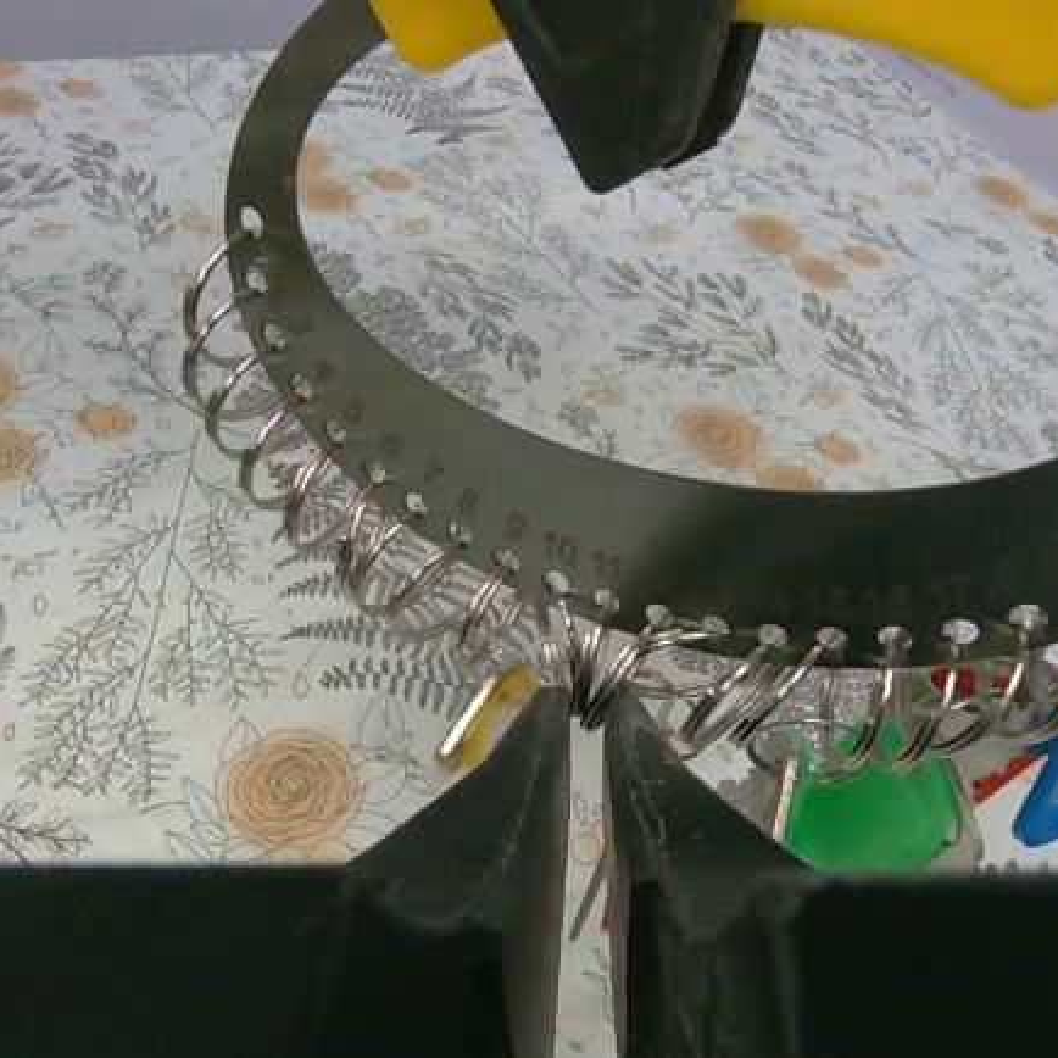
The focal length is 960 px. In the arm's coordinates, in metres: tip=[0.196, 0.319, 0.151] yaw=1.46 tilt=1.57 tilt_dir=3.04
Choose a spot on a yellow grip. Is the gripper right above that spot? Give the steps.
Yellow grip: pixel (971, 37)
Spot straight below the gripper: (584, 715)
Error right in the picture ≈ 0.020 m
Error up in the picture ≈ 0.015 m
Picture right, in the arm's axes = (cos(yaw), sin(yaw)) = (cos(1.46), sin(1.46)) = (0.111, 0.994)
Picture up, in the arm's axes = (-sin(yaw), cos(yaw)) = (-0.994, 0.111)
Move = error right × picture right + error up × picture up = 0.020 × (0.111, 0.994) + 0.015 × (-0.994, 0.111) = (-0.013, 0.022) m
Goal = tip + move = (0.196, 0.319) + (-0.013, 0.022) = (0.183, 0.341) m
Distance to move = √((-0.013)² + 0.022²) = 0.026 m
Lined up (within 0.02 m)? 0.026 ≥ 0.02, so no
